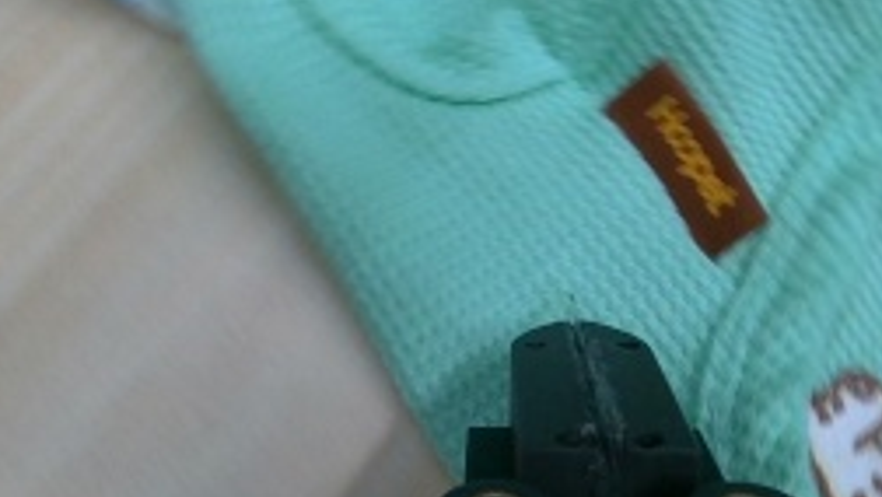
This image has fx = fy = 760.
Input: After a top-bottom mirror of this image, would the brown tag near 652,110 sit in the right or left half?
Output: right
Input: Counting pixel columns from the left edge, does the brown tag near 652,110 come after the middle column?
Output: yes
